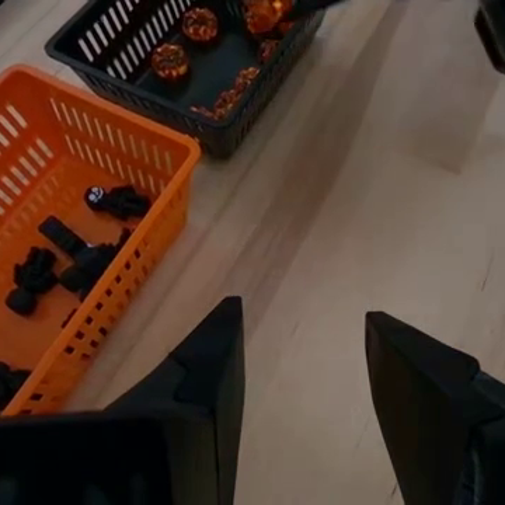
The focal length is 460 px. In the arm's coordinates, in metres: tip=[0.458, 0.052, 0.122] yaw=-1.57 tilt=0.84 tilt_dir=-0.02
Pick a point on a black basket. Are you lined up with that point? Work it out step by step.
Black basket: at (107, 39)
Going straight down, the gripper lands at: (302, 415)
Offset right in the picture ≈ -0.115 m
Offset up in the picture ≈ 0.202 m
Picture right, in the arm's axes = (cos(yaw), sin(yaw)) = (cos(-1.57), sin(-1.57)) = (0.001, -1.000)
Picture up, in the arm's axes = (-sin(yaw), cos(yaw)) = (1.000, 0.001)
Move = offset right · picture right + offset up · picture up = -0.115 · (0.001, -1.000) + 0.202 · (1.000, 0.001) = (0.202, 0.115) m
Target = tip + move = (0.458, 0.052) + (0.202, 0.115) = (0.660, 0.167) m
Distance to move = √(0.202² + 0.115²) = 0.232 m
Lined up (within 0.02 m)? 0.232 ≥ 0.02, so no
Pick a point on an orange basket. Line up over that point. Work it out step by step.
Orange basket: at (41, 142)
Going straight down, the gripper lands at: (302, 415)
Offset right in the picture ≈ -0.147 m
Offset up in the picture ≈ 0.141 m
Picture right, in the arm's axes = (cos(yaw), sin(yaw)) = (cos(-1.57), sin(-1.57)) = (0.001, -1.000)
Picture up, in the arm's axes = (-sin(yaw), cos(yaw)) = (1.000, 0.001)
Move = offset right · picture right + offset up · picture up = -0.147 · (0.001, -1.000) + 0.141 · (1.000, 0.001) = (0.141, 0.147) m
Target = tip + move = (0.458, 0.052) + (0.141, 0.147) = (0.599, 0.199) m
Distance to move = √(0.141² + 0.147²) = 0.204 m
Already lined up (within 0.02 m)? 0.204 ≥ 0.02, so no
